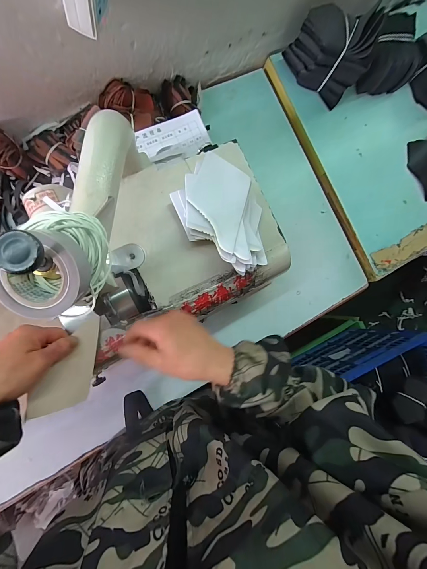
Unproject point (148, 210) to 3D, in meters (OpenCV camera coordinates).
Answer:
(-0.094, -0.103, 0.377)

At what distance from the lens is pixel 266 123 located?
0.589 meters

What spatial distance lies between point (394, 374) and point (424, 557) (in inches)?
28.93

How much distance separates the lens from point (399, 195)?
63.1 centimetres

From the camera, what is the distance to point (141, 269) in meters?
0.366

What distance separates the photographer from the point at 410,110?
2.221ft

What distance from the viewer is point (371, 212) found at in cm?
62.9

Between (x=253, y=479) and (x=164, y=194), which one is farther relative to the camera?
(x=164, y=194)

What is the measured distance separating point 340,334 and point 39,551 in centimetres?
102.8

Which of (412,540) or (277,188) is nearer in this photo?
(412,540)

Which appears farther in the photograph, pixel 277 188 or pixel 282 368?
pixel 277 188

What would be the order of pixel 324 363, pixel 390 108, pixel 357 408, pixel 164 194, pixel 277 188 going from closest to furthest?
pixel 357 408
pixel 164 194
pixel 277 188
pixel 390 108
pixel 324 363

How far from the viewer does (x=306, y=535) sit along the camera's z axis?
182 millimetres

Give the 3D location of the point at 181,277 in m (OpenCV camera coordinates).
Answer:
(-0.047, -0.009, 0.380)

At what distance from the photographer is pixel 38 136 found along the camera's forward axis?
1.465 feet

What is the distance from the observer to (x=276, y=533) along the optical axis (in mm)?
184

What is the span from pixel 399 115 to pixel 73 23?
2.311 feet

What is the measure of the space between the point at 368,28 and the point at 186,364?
629 mm

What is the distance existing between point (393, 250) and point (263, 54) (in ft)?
1.671

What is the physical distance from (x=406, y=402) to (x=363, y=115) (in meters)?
0.765

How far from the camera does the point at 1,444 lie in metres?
0.233

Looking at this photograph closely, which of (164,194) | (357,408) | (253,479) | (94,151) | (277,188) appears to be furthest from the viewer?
(277,188)

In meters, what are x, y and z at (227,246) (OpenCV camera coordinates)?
(0.017, -0.047, 0.346)
